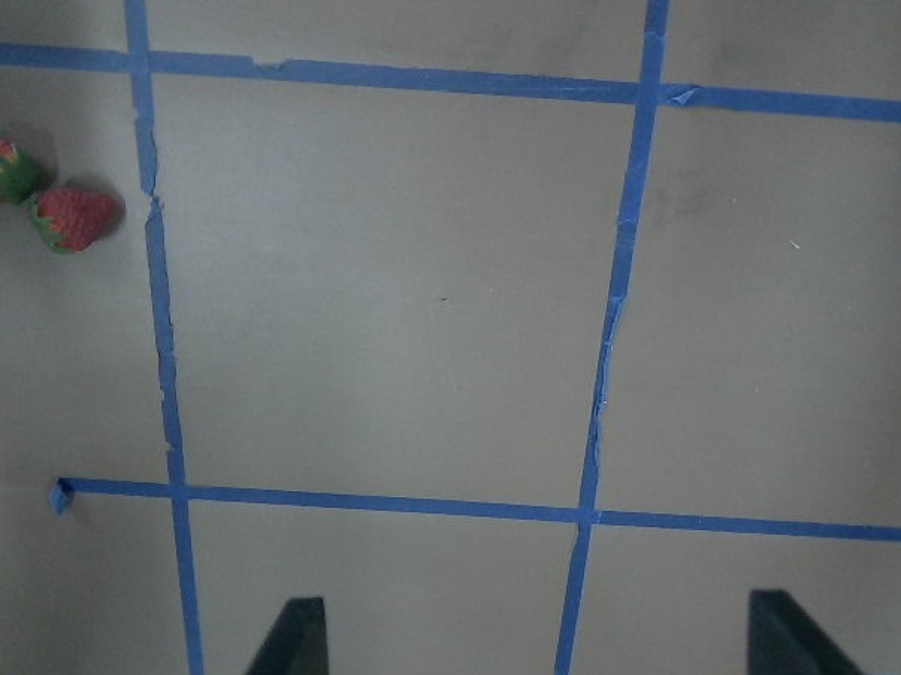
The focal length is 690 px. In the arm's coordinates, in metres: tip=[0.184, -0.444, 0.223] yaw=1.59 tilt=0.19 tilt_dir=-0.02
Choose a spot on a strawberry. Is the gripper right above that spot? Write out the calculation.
Strawberry: at (70, 217)
Spot straight below the gripper: (507, 344)
Gap right in the image ≈ -0.212 m
Gap up in the image ≈ 0.078 m
Image right, in the arm's axes = (cos(yaw), sin(yaw)) = (cos(1.59), sin(1.59)) = (-0.019, 1.000)
Image up, in the arm's axes = (-sin(yaw), cos(yaw)) = (-1.000, -0.019)
Move = gap right × image right + gap up × image up = -0.212 × (-0.019, 1.000) + 0.078 × (-1.000, -0.019) = (-0.074, -0.213) m
New position = tip + move = (0.184, -0.444) + (-0.074, -0.213) = (0.110, -0.657) m
Length of the move = √((-0.074)² + (-0.213)²) = 0.225 m
Lined up (within 0.02 m)? 0.225 ≥ 0.02, so no
